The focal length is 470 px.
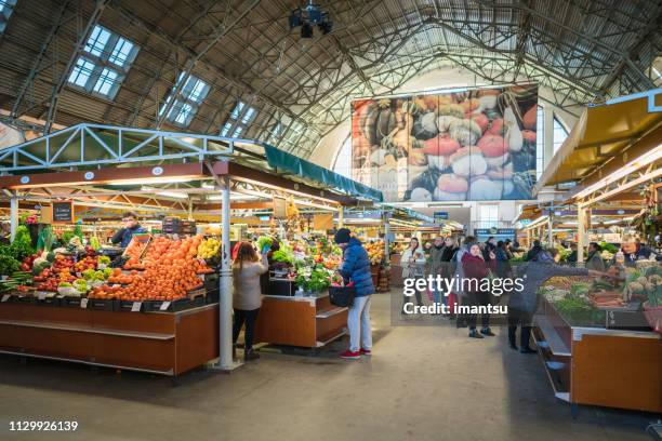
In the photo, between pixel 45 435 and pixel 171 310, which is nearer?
pixel 45 435

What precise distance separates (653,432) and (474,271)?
3.72 meters

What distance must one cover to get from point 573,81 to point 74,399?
2327 centimetres

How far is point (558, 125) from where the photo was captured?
3008cm

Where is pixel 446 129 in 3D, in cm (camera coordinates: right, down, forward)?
(641, -509, 2622)

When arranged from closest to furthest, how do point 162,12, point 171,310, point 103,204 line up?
1. point 171,310
2. point 103,204
3. point 162,12

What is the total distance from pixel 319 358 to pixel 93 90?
14.6 meters

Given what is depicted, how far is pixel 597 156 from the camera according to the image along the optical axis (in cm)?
602

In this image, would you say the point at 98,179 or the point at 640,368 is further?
the point at 98,179

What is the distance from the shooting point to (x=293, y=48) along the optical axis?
21.7m

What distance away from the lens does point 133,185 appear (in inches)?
302

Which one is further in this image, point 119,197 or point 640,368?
point 119,197

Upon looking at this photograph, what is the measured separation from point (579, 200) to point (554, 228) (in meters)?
9.75

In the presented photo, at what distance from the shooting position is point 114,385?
4910 mm

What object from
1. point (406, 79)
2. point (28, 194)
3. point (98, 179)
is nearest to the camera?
point (98, 179)

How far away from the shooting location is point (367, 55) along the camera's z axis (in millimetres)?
25766

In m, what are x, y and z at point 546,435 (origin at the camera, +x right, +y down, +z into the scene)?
(1.68, 1.67, 3.67)

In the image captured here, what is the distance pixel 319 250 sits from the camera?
949 centimetres

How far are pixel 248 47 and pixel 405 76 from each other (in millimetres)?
12862

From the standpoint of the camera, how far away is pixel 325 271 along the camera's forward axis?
267 inches

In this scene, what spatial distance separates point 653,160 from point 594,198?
3424 millimetres

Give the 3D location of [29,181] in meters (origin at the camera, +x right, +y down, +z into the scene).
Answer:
(-4.19, -0.55, 6.56)

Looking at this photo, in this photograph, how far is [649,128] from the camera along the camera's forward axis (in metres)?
4.63
